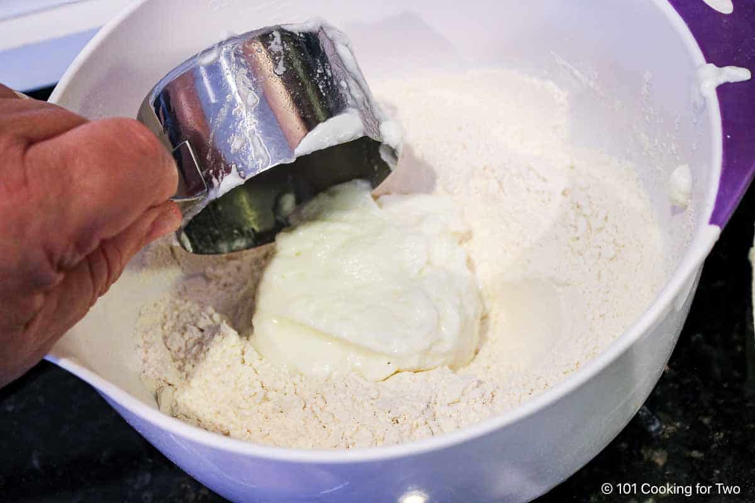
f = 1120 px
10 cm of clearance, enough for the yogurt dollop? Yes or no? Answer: Yes
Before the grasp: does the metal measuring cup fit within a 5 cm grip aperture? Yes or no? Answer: No
